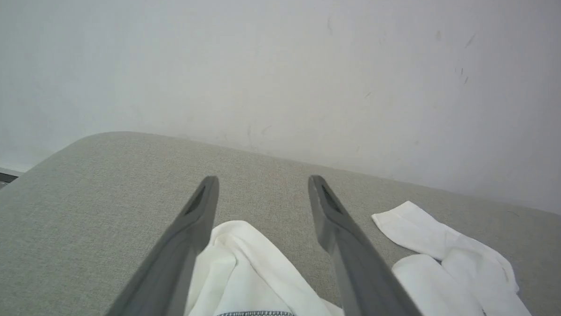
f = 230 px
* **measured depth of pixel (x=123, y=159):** 13.5 inches
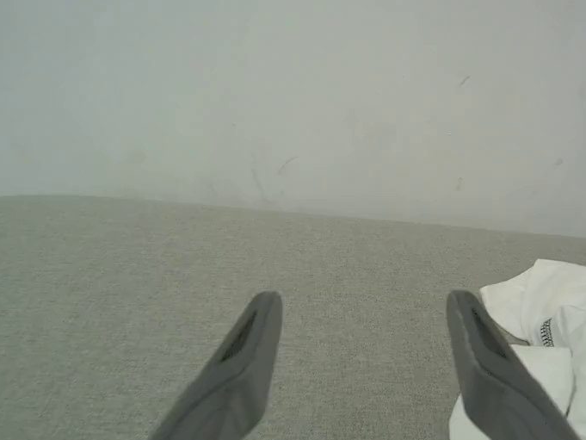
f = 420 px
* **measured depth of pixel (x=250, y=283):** 12.6 inches
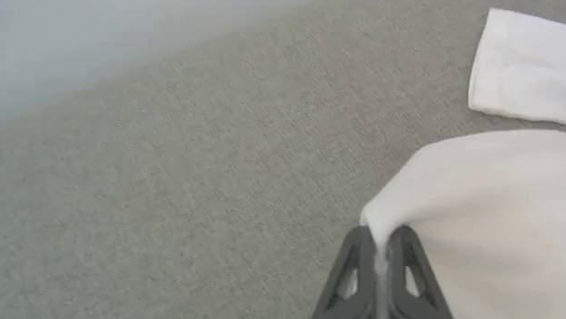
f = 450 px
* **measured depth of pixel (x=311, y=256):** 8.5 inches
